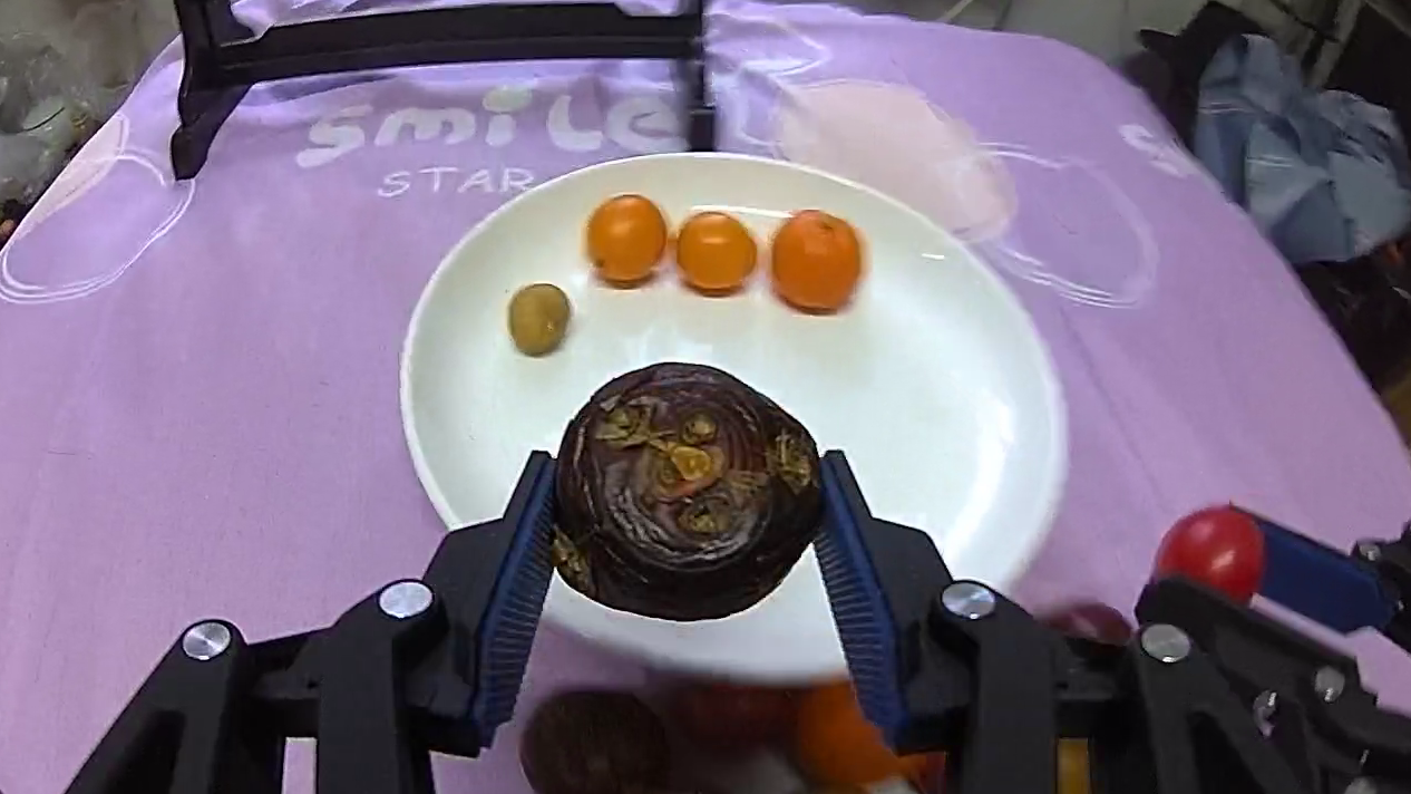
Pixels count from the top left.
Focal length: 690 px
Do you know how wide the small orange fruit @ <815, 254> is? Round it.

4 cm.

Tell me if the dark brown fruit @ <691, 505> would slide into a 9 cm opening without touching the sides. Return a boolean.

True

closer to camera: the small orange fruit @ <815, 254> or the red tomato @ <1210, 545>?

The red tomato.

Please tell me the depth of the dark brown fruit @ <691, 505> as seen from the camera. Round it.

10 cm.

